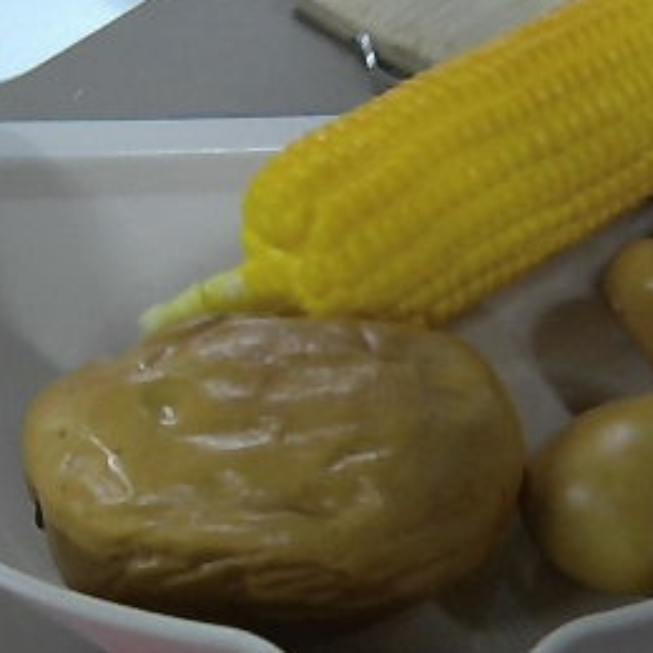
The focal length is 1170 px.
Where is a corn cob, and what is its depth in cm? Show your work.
Pixel: (435, 192)
Edges: (483, 47), (582, 236)
Size in pixels = √((582 − 483)² + (236 − 47)²) = 213 px
Actual size ≈ 4.1 cm
Distance = focal length × actual size ÷ size in pixels = 1170 × 4.1 ÷ 213 = 22.5 cm
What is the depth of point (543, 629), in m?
0.201
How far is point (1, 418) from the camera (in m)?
0.227
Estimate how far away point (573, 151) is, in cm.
21.5
